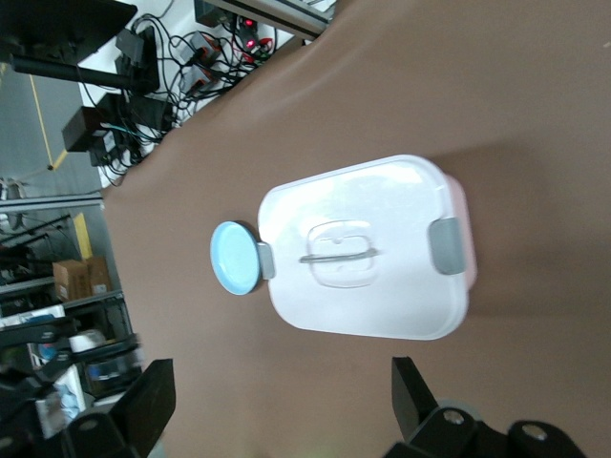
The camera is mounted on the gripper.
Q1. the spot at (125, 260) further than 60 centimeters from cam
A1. yep

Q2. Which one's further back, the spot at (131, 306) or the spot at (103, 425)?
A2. the spot at (131, 306)

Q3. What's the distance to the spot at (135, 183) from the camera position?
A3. ~122.8 centimeters

